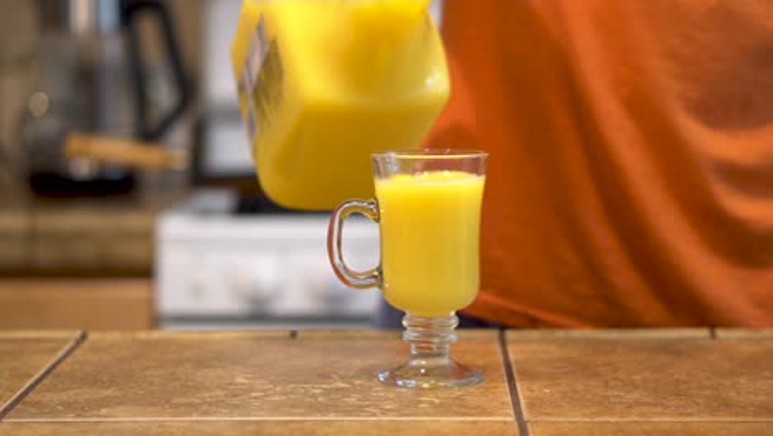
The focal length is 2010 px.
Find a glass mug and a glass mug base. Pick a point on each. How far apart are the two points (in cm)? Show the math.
Glass mug: pixel (422, 253), depth ≈ 126.2 cm
Glass mug base: pixel (430, 357), depth ≈ 128.2 cm
Offset in the image plane ≈ 6.7 cm
Depth offset = 128.2 − 126.2 = 2.0 cm
Total distance = √(offset in the image plane² + depth offset²) = √(6.7² + 2.0²) = 7.0 cm
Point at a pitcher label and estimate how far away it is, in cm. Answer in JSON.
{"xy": [261, 81], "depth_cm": 135.3}
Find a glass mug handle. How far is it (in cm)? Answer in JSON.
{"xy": [337, 243], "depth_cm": 129.1}
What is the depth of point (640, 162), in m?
1.50
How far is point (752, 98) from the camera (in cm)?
149.3
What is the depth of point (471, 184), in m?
1.26
